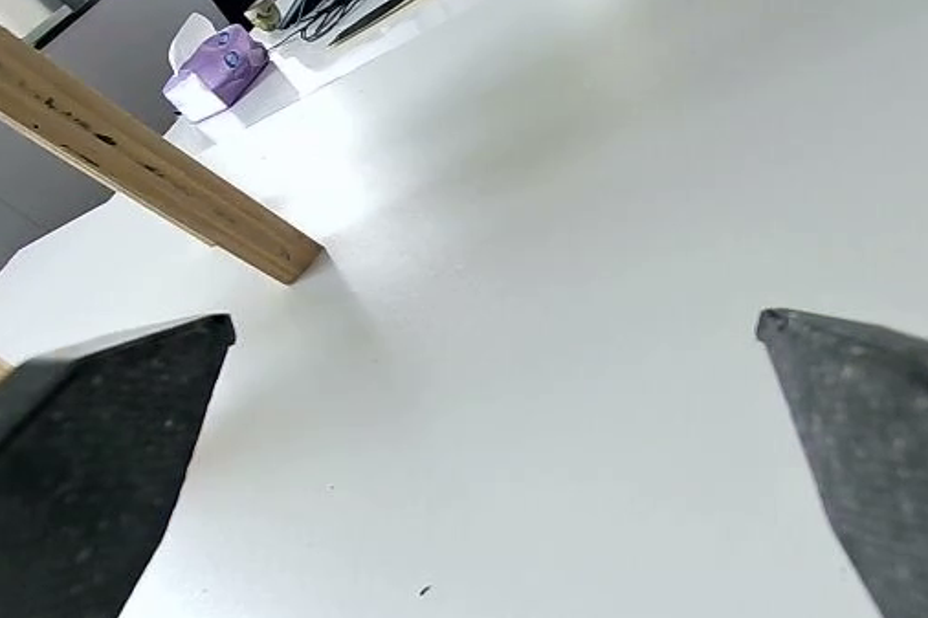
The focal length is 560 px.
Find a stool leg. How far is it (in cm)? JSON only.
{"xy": [121, 171], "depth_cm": 28.3}
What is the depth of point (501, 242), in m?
0.276
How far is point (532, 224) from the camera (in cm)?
27.1
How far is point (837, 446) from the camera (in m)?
0.073
